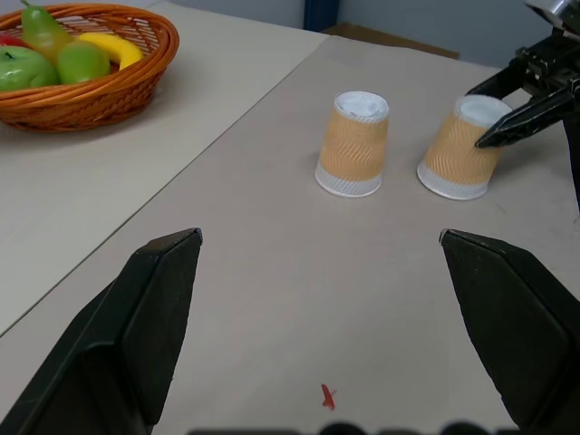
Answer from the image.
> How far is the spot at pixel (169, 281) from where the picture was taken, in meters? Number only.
0.077
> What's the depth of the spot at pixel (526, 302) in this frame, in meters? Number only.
0.067
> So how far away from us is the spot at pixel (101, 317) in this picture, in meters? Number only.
0.061
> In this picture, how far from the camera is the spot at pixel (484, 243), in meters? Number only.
0.084
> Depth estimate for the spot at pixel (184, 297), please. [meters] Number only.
0.087
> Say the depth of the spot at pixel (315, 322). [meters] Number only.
0.258
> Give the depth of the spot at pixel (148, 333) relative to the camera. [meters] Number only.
0.066
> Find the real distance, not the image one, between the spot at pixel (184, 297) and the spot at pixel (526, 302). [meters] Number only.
0.073
